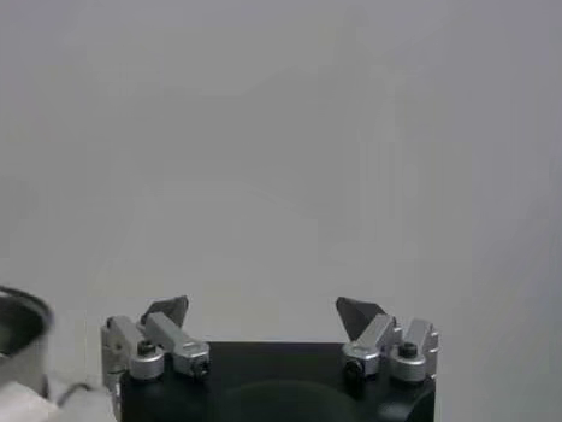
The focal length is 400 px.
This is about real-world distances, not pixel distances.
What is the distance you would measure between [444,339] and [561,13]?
0.397 m

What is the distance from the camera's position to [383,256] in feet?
1.713

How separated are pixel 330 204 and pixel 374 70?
0.590ft

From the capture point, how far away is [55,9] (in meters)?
0.628

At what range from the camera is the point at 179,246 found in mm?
588

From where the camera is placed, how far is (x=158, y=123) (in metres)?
0.590

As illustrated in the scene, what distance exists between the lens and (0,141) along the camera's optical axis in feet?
2.169

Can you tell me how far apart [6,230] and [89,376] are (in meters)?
0.299

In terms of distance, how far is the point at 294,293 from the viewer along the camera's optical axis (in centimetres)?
55.0

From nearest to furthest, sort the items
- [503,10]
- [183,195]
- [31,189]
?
[503,10]
[183,195]
[31,189]

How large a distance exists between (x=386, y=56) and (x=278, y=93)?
0.146 metres

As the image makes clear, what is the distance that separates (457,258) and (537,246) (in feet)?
0.279

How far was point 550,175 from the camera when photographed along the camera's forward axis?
477 mm

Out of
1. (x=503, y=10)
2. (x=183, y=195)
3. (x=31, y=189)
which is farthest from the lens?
(x=31, y=189)

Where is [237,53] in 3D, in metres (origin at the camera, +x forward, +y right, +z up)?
(0.561, -0.063, 0.225)

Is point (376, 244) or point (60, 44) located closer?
point (376, 244)

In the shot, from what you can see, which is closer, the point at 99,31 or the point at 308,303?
the point at 308,303

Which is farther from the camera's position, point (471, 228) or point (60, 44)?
point (60, 44)

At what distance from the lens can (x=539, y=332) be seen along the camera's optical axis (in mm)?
487

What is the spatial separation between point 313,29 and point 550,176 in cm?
33.9

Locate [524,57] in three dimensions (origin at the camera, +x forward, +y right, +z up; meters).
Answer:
(0.478, 0.278, 0.176)

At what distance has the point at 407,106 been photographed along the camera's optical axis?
1.668 feet

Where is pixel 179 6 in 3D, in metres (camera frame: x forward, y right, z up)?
(0.579, -0.153, 0.307)
